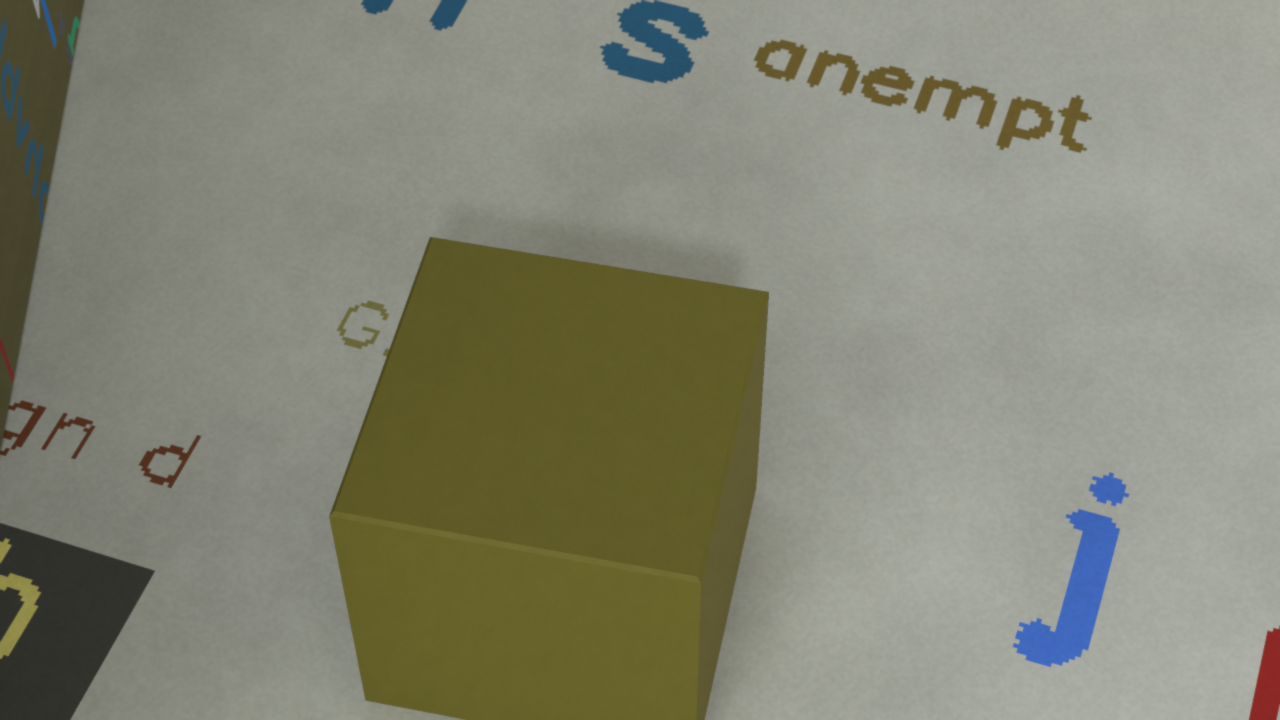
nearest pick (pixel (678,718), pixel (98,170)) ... pixel (678,718)
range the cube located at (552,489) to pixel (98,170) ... 126 mm
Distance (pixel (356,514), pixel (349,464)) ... 7 mm
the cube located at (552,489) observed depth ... 264 mm
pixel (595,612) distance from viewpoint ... 267 mm
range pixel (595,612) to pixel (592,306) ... 39 mm
